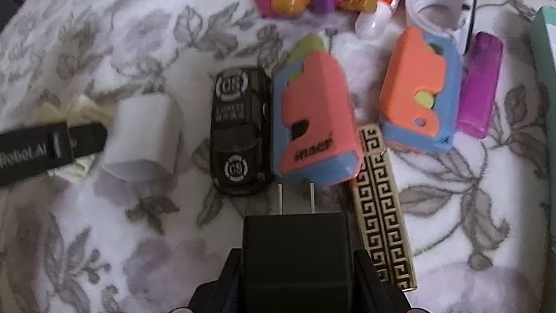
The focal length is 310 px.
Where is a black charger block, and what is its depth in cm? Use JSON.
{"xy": [297, 275], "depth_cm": 9.6}
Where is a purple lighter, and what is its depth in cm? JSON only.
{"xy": [480, 89], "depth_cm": 14.9}
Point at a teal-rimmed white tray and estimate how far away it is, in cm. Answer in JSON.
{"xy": [554, 198], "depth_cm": 12.2}
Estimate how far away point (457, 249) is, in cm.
13.2
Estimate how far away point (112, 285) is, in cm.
14.9
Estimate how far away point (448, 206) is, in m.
0.140
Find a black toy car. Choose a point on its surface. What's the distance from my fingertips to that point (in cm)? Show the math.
Where the fingertips would meet: pixel (297, 261), depth ~ 12.9 cm
Black toy car: pixel (236, 127), depth ~ 14.4 cm
Ahead = object depth - fingertip depth = 14.4 - 12.9 = 1.5 cm
Right of the fingertips ~ -2.9 cm
Down from the fingertips ~ -5.9 cm
Distance = sqrt(ahead**2 + right**2 + down**2) = sqrt(1.5**2 + (-2.9)**2 + (-5.9)**2) = 6.7 cm
